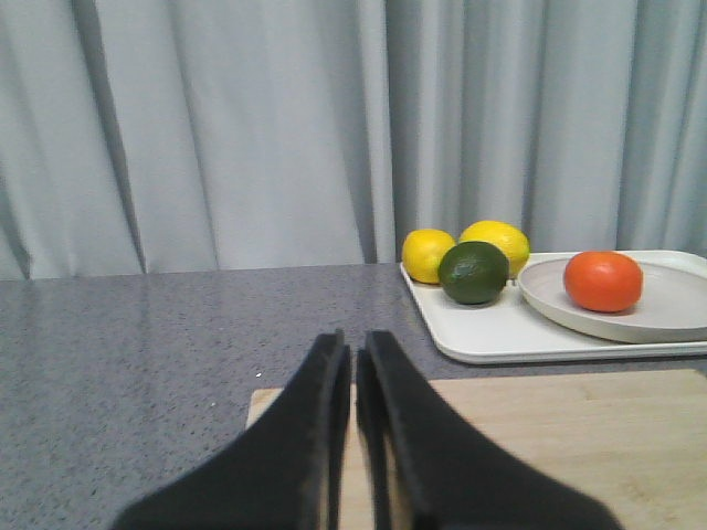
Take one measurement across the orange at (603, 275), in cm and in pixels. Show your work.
Actual span ≈ 5.9 cm
Edge pixels: (603, 251), (603, 311)
Span in the image = 311 − 251 = 60 px
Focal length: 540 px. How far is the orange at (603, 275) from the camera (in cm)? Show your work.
Distance from the camera = focal length × actual span ÷ span in the image = 540 × 5.9 ÷ 60 = 53.1 cm
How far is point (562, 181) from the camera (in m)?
0.74
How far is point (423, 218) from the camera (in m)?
0.73
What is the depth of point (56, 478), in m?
0.33
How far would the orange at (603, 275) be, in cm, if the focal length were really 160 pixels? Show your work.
Distance from the camera = focal length × actual span ÷ span in the image = 160 × 5.9 ÷ 60 = 15.7 cm
